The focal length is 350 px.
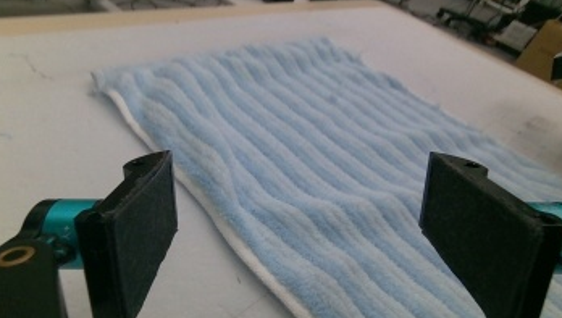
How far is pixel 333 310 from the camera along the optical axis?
6.03 inches

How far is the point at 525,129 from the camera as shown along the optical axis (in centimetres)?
36.2

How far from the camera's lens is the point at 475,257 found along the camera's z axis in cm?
8.0

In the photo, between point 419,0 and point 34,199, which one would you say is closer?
point 34,199

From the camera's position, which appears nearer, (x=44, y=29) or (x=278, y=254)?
(x=278, y=254)

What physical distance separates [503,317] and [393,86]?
12.29 inches

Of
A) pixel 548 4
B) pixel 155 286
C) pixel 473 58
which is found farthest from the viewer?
pixel 548 4

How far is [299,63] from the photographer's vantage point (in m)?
0.338

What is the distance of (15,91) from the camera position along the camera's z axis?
208 millimetres

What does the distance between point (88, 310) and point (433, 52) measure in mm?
489

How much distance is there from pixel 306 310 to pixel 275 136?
12.4cm

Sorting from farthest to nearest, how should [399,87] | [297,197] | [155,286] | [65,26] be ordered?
[399,87] → [65,26] → [297,197] → [155,286]

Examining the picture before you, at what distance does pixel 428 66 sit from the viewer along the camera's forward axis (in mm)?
430

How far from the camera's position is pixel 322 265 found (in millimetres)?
171

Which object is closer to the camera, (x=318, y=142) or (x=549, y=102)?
(x=318, y=142)

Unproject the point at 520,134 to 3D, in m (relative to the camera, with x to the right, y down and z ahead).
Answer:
(0.235, -0.024, 0.352)

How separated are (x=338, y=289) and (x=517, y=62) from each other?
10.507 feet

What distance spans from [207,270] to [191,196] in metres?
0.044

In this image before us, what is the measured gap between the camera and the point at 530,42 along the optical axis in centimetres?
267.3

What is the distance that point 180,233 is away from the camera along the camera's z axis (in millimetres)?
165

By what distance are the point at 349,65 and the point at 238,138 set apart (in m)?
0.192

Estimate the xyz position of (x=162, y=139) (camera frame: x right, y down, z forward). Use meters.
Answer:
(-0.072, -0.012, 0.210)

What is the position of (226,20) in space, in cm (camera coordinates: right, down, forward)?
(-6.0, -15.2, 38.0)
